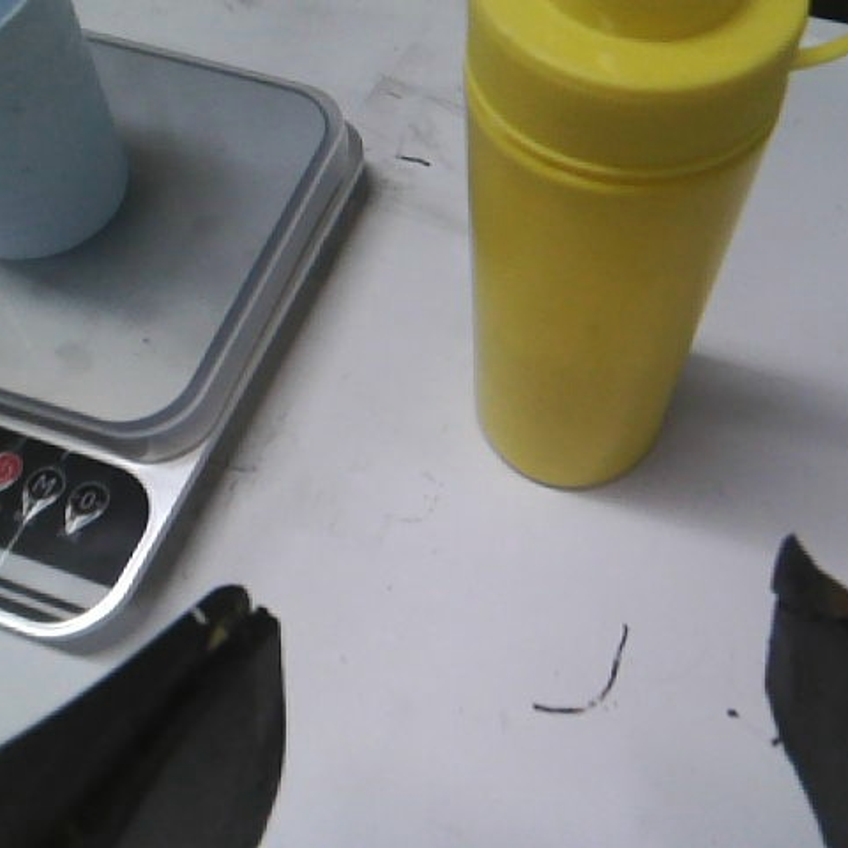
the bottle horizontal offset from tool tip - Right by 1.7cm
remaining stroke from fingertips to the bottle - 5.7cm
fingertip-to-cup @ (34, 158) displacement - Left by 13.1cm; up by 5.0cm; forward by 14.8cm
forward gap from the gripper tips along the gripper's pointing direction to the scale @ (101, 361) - 15.0cm
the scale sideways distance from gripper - Left by 12.3cm
